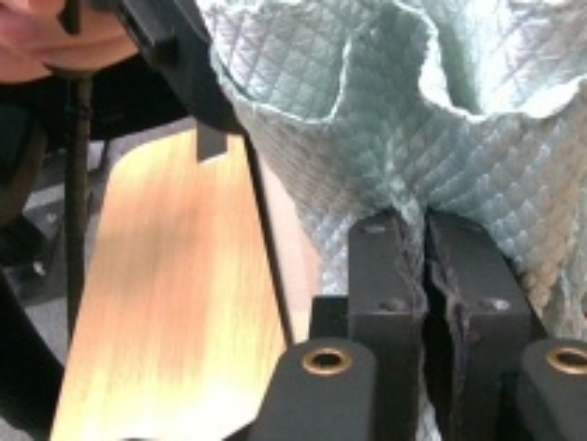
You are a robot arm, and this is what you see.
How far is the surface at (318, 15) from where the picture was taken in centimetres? The depth is 8.2 cm.
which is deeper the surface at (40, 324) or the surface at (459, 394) The surface at (40, 324) sits farther back.
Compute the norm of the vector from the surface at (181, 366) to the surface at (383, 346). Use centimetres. ~24.2 cm
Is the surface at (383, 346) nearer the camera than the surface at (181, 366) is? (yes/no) Yes.
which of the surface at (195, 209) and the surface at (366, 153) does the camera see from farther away Probably the surface at (195, 209).
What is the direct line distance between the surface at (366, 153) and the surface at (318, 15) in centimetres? I get 2.0 cm.
